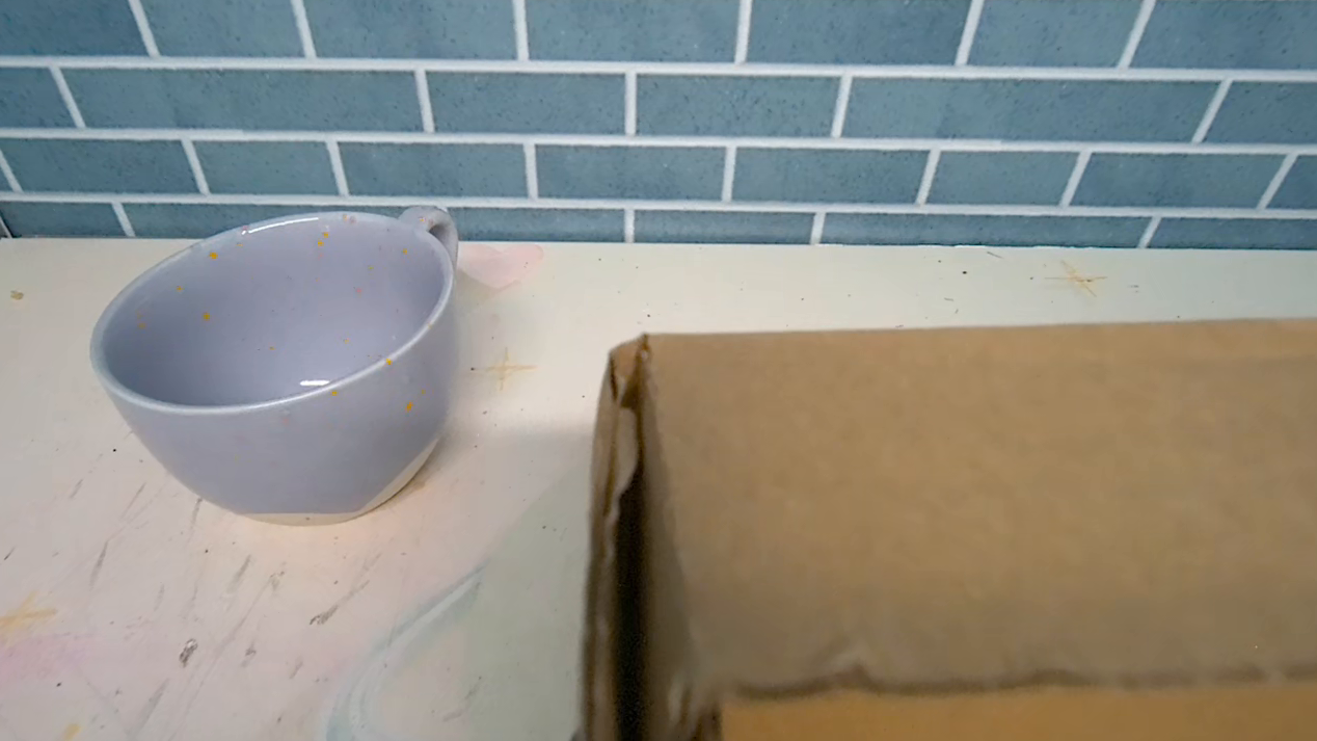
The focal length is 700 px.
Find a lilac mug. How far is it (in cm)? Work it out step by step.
Pixel: (272, 354)
Endpoints: (274, 219), (274, 518)
Span in the image = 518 − 219 = 299 px
Real span ≈ 12.1 cm
Depth = focal length × real span ÷ span in the image = 700 × 12.1 ÷ 299 = 28.3 cm
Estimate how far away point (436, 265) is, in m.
0.28
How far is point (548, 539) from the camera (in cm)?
27.0
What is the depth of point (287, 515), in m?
0.25
